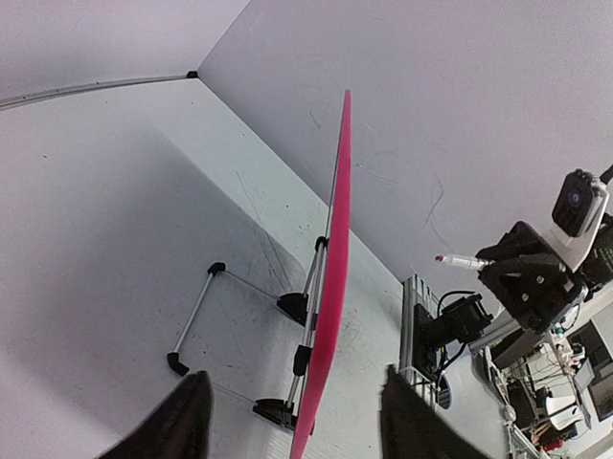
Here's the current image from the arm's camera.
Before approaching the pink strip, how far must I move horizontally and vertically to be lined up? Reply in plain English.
You point straight at the pink strip after moving 11 millimeters right and 32 millimeters up.
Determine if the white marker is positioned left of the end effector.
no
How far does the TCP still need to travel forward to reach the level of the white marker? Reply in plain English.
Along the tool axis, the white marker sits beyond the tool tip by 125 millimeters.
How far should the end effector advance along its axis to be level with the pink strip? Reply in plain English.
Depth-wise, along the approach, the pink strip lies in front of the fingers by 16 millimeters.
